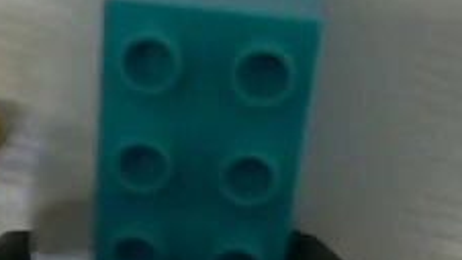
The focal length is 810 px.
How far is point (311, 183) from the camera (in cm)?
14.3
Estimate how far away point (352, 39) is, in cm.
13.1
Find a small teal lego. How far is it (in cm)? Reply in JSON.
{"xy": [207, 58], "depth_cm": 11.5}
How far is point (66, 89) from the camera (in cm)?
14.0
